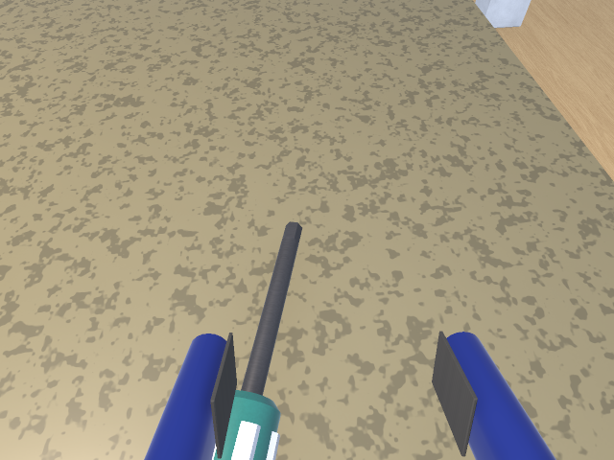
the screwdriver at [248, 403] z-depth (cm) = 13.3
pixel [606, 39] distance from viewpoint (cm) = 167.4
measured distance pixel [606, 39] to pixel [385, 359] (cm) = 212.5
farthest of pixel [319, 211] and pixel [385, 359] = pixel [319, 211]
more distant of pixel [547, 271] / pixel [1, 376] = pixel [547, 271]
d(pixel [395, 183], the screwdriver at [248, 403]) (cm) = 14.5
pixel [497, 340] compared to pixel [395, 183], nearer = pixel [497, 340]
